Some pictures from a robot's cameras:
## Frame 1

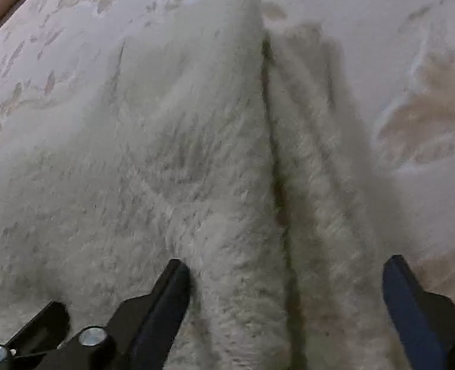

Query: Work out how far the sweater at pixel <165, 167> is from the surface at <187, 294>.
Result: about 52 mm
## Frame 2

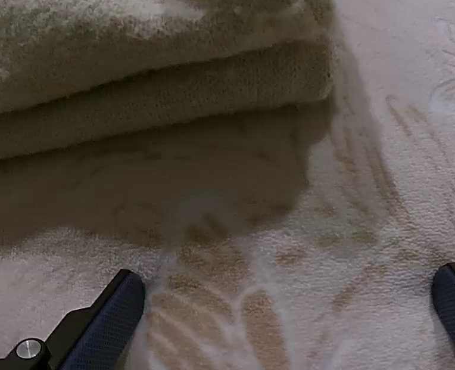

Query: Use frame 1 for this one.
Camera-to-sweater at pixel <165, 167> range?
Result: about 144 mm
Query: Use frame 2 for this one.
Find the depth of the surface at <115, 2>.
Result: about 105 mm
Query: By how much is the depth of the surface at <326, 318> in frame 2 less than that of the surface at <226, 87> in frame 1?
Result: 45 mm
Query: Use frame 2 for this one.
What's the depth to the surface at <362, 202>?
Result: about 111 mm
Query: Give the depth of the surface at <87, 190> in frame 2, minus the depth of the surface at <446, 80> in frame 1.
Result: -26 mm
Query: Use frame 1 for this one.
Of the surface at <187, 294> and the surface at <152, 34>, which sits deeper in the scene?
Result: the surface at <152, 34>
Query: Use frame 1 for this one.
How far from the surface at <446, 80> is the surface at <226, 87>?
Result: about 113 mm
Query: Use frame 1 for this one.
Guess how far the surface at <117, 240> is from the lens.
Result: about 149 mm
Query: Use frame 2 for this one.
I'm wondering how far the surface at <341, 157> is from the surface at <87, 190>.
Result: about 93 mm
